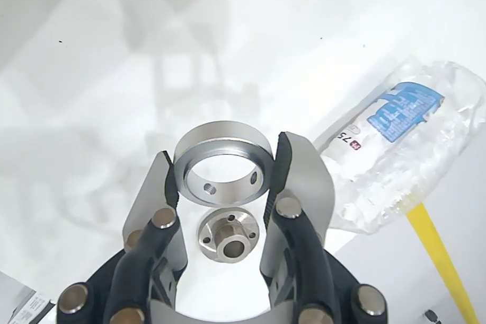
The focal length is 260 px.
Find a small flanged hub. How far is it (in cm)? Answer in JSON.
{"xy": [227, 236], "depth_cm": 20.7}
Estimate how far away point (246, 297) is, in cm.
26.4
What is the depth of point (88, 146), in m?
0.180
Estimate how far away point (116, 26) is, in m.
0.161
